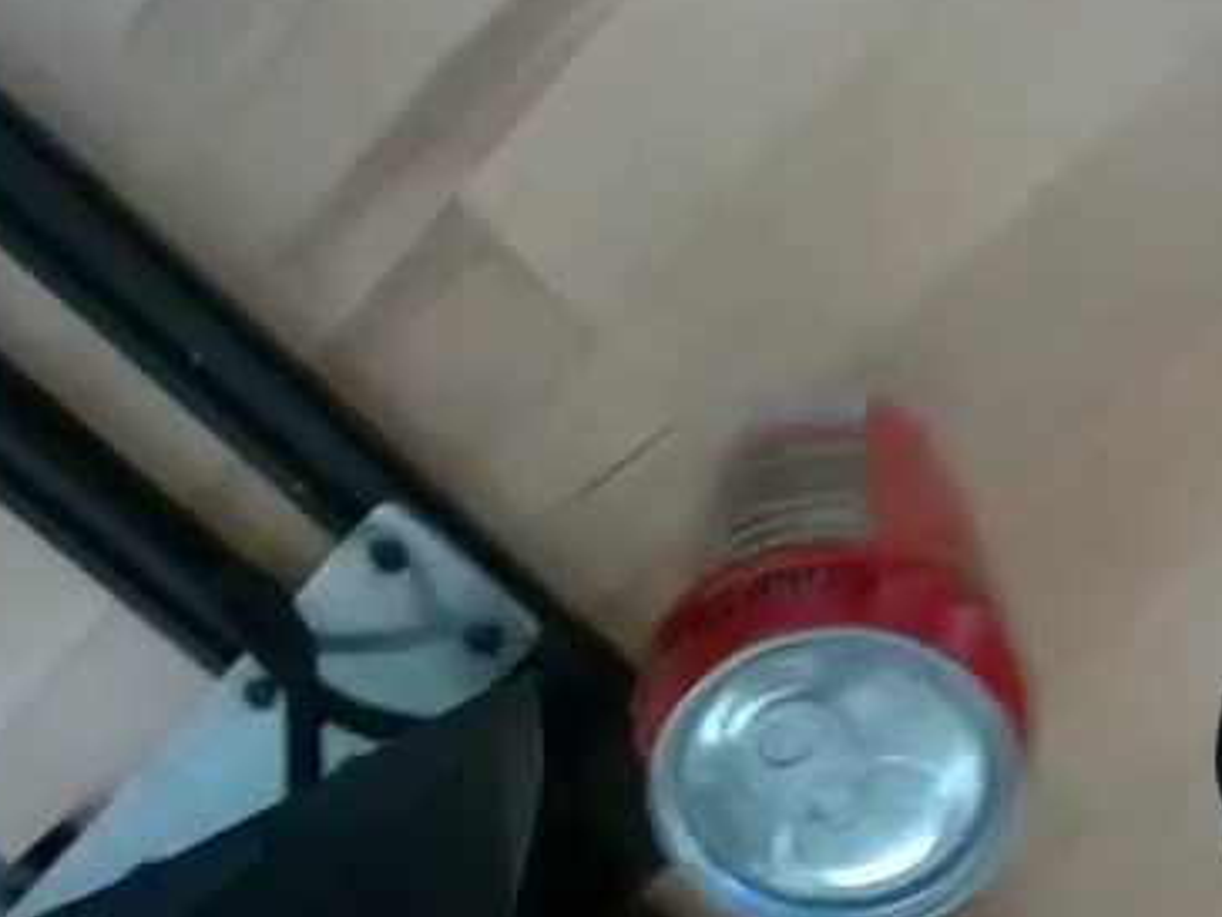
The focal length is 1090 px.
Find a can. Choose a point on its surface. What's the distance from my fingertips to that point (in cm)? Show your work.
Where the fingertips would meet: pixel (869, 729), depth ~ 11.0 cm
Can: pixel (830, 707), depth ~ 15.7 cm
Ahead = object depth - fingertip depth = 15.7 - 11.0 = 4.7 cm
Right of the fingertips ~ -0.1 cm
Down from the fingertips ~ 0.5 cm
Straight-line distance = sqrt(ahead**2 + right**2 + down**2) = sqrt(4.7**2 + (-0.1)**2 + 0.5**2) = 4.7 cm
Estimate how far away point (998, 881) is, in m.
0.314
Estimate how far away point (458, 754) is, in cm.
8.6
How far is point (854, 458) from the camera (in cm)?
21.5
